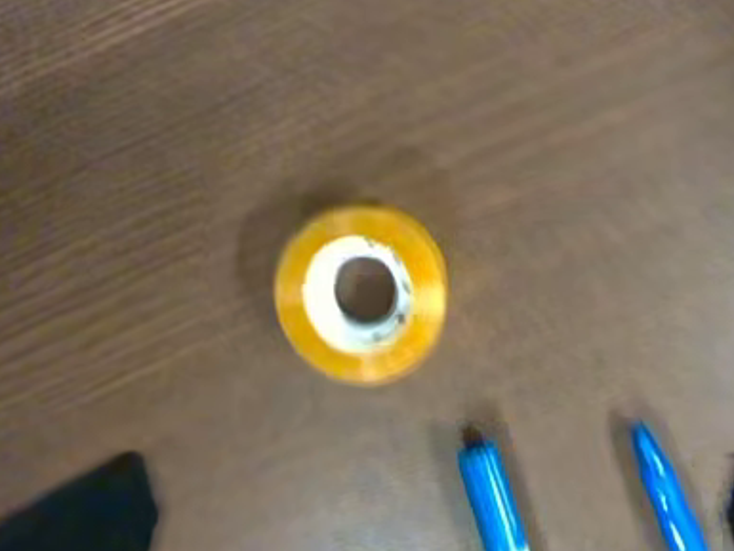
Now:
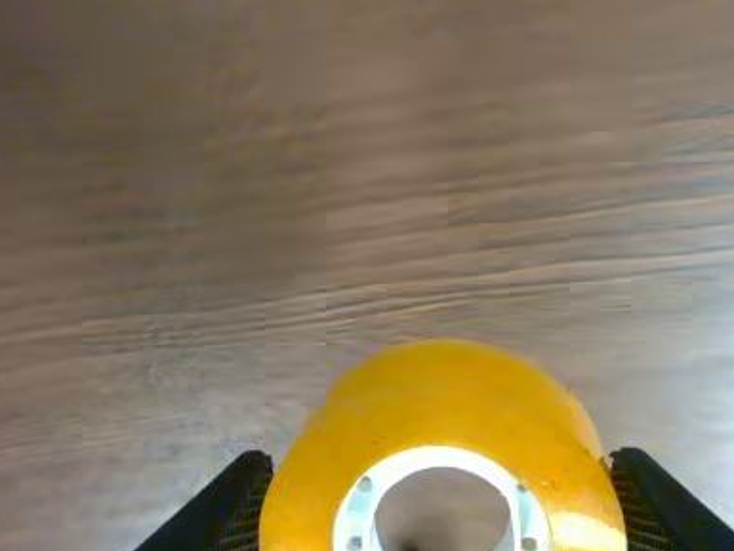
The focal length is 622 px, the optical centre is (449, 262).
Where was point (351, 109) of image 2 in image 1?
[359, 117]
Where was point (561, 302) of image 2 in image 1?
[539, 215]
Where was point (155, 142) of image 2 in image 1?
[238, 172]
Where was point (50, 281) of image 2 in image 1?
[188, 285]
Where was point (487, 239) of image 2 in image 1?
[473, 182]
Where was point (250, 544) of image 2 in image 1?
on the gripper
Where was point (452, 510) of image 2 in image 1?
[503, 397]
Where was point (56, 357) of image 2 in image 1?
[200, 340]
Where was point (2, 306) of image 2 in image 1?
[160, 310]
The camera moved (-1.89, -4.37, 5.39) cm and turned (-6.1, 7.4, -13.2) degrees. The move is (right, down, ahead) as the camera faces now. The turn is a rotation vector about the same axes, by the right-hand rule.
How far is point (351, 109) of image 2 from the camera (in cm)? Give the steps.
Same point in image 1: (359, 117)
Lens distortion: small
Without the rotation = (359, 117) rotated by (6.1, -7.4, 13.2) degrees = (317, 14)
Disparity in y = 14 - 109 = -95 px
Pixels from centre = 14 - 262 = -248 px
Depth = (focal length * move down - pixels from centre * move ahead) / disparity = (622 * (-4.37) - (-248) * 5.39) / (-95) = (-2718.14 - (-1336.72)) / (-95) = -1381.42 / (-95) = 14.5 cm
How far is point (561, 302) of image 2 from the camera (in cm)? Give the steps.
Same point in image 1: (539, 215)
Lens distortion: small
Without the rotation = (539, 215) rotated by (6.1, -7.4, 13.2) degrees = (475, 162)
Disparity in y = 162 - 302 = -140 px
Pixels from centre = 162 - 262 = -100 px
Depth = (focal length * move down - pixels from centre * move ahead) / disparity = (622 * (-4.37) - (-100) * 5.39) / (-140) = (-2718.14 - (-539)) / (-140) = -2179.14 / (-140) = 15.6 cm
